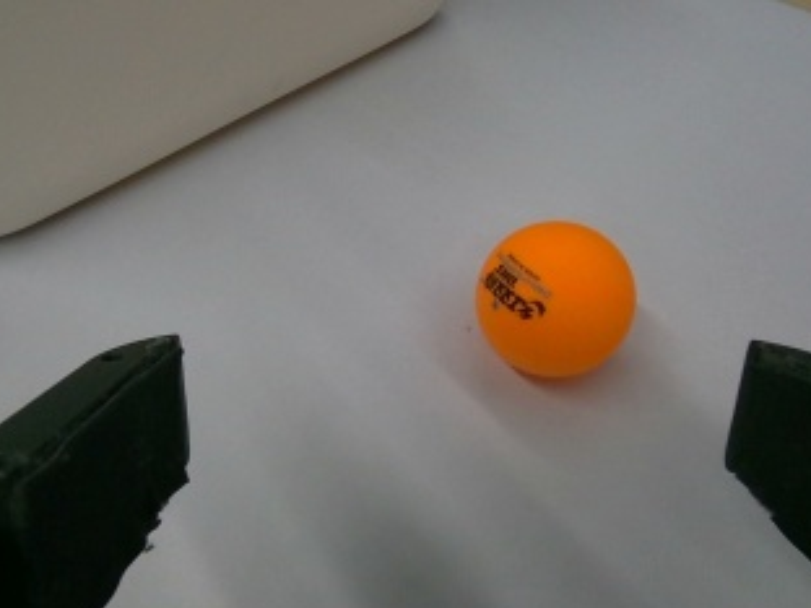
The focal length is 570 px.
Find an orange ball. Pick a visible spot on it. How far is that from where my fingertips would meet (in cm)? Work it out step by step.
Where the fingertips would meet: pixel (444, 344), depth ≈ 11.2 cm
Orange ball: pixel (554, 284), depth ≈ 13.0 cm
Ahead = object depth - fingertip depth = 13.0 - 11.2 = 1.8 cm
Right of the fingertips ≈ 2.7 cm
Down from the fingertips ≈ -1.3 cm
Straight-line distance = √(ahead² + right² + down²) = √(1.8² + 2.7² + (-1.3)²) = 3.5 cm
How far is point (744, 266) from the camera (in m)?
0.174
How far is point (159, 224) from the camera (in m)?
0.199
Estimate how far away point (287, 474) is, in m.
0.144
